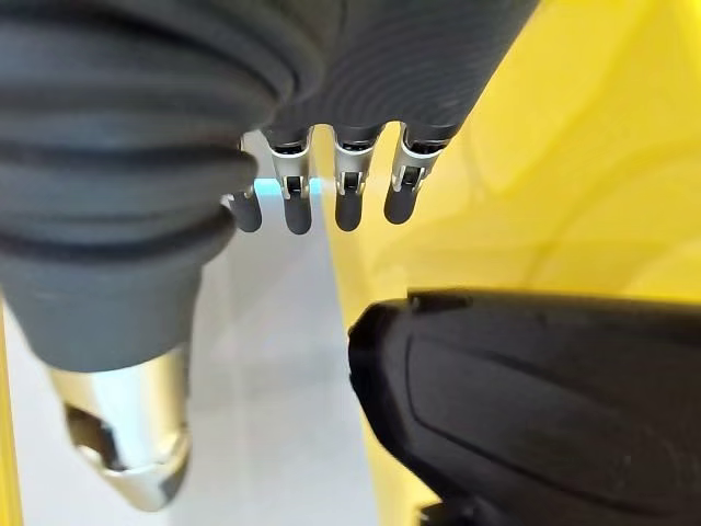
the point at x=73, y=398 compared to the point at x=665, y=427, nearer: the point at x=73, y=398
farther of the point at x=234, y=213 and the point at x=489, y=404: the point at x=234, y=213
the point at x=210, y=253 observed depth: 7.5 centimetres
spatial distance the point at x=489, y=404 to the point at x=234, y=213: 15.9 centimetres
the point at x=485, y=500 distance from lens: 15.5 centimetres
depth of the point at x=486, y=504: 15.4 centimetres
